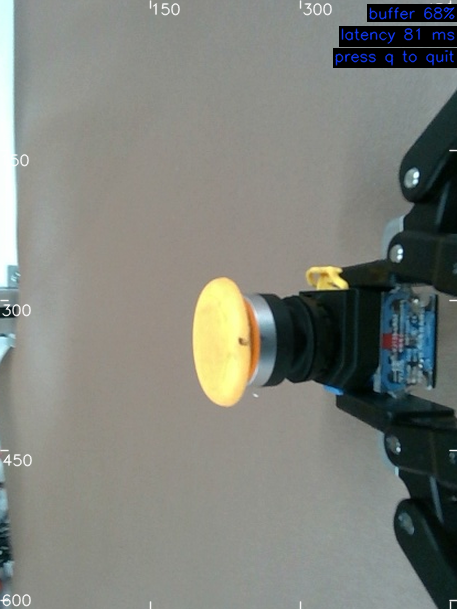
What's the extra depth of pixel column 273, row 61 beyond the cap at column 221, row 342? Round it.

10 centimeters

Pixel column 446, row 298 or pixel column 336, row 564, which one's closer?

pixel column 446, row 298

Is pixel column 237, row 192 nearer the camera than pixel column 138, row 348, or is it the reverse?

pixel column 237, row 192

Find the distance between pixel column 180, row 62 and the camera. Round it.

26 centimeters

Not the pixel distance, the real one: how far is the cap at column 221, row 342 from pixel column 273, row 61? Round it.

17 centimeters

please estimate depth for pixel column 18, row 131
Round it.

38 centimeters

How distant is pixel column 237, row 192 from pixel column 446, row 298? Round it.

12 centimeters

